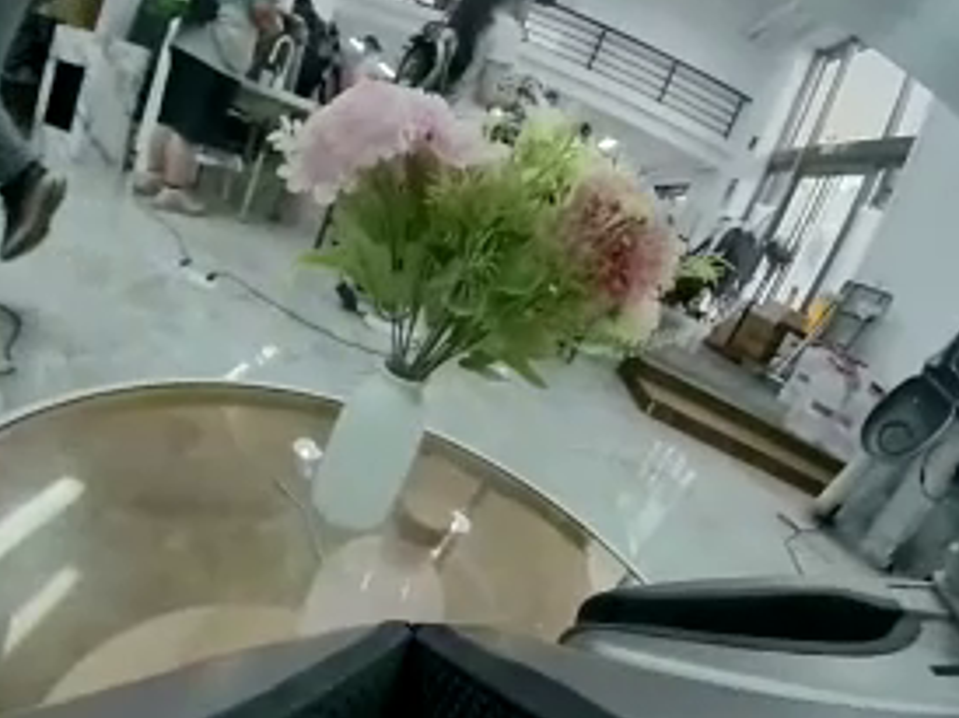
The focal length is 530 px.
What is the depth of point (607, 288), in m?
0.247
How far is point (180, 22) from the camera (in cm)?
211.1
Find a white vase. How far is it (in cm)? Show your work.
Pixel: (383, 422)
Endpoints: (330, 435), (412, 468)
Span in the image = √((412 - 330)² + (468 - 435)²) = 88 px
True span ≈ 6.0 cm
Distance = focal length × true span / span in the image = 530 × 6.0 / 88 = 36.1 cm
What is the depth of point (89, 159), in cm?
275.4
